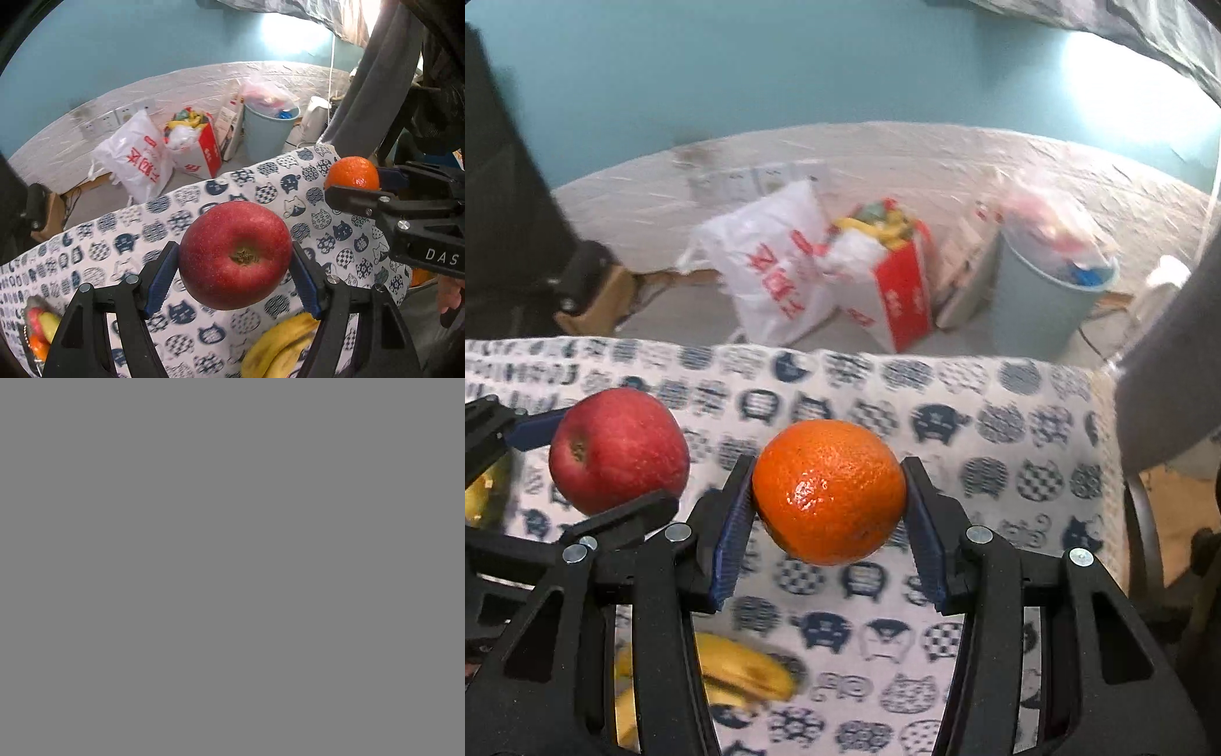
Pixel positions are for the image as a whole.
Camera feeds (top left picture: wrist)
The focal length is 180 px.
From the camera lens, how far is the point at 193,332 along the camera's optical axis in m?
0.191

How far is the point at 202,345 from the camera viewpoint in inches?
7.12

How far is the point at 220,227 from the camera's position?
0.090 metres

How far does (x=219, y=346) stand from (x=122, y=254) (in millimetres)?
199

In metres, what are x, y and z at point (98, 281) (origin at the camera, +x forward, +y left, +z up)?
(0.195, 0.205, -0.132)

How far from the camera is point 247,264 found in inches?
3.36

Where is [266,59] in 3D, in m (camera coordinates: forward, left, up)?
(0.598, -0.153, 0.593)

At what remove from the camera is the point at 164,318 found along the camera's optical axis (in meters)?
0.196

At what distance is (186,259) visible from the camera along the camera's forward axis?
0.090 metres

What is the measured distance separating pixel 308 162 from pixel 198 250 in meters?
0.317

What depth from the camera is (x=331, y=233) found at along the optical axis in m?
0.281

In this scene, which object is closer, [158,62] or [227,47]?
[158,62]

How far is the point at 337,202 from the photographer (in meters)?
0.110

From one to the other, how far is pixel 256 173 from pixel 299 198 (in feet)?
0.305

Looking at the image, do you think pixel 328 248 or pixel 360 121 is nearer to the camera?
pixel 328 248

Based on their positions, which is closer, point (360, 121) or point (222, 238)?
point (222, 238)

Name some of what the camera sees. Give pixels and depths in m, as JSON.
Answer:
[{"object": "cat-print cloth", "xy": [122, 250], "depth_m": 0.234}, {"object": "red apple", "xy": [235, 255], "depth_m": 0.086}]

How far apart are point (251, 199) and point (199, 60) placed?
0.573 m
